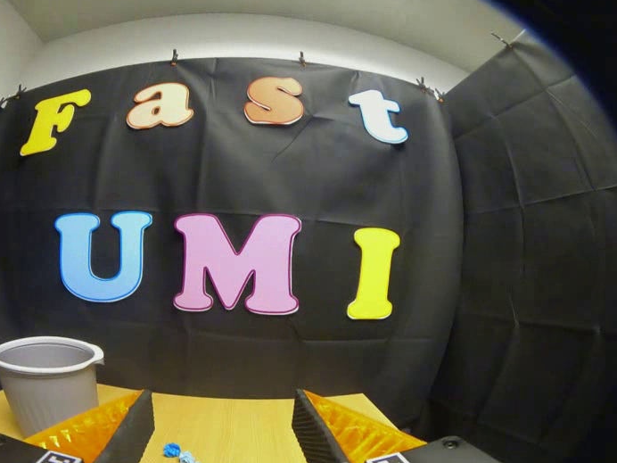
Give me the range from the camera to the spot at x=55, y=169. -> approximately 64.3 centimetres
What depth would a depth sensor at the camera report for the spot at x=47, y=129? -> approximately 65.1 centimetres
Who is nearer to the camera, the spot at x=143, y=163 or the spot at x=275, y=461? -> the spot at x=275, y=461
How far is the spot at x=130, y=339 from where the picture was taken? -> approximately 63.5 centimetres
